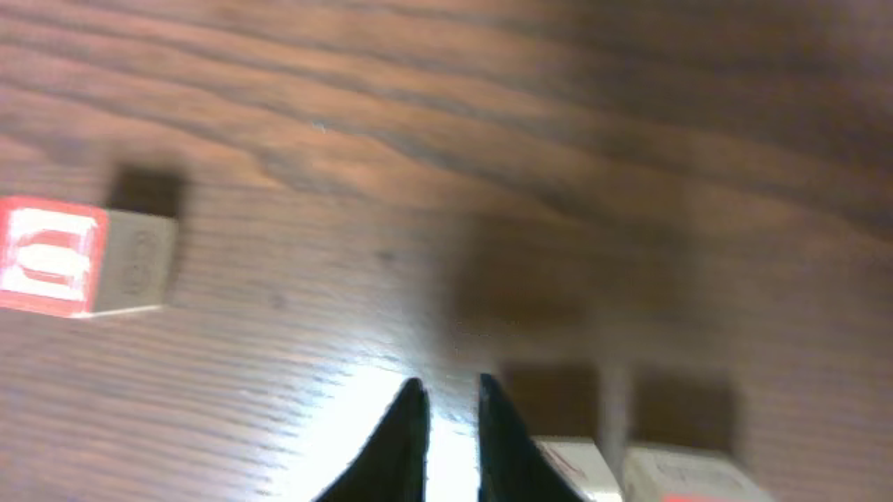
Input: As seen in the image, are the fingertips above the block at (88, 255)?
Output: no
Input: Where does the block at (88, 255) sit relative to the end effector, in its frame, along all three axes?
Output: left 9.6 centimeters; up 1.9 centimeters; forward 3.7 centimeters
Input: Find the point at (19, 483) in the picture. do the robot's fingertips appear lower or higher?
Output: higher
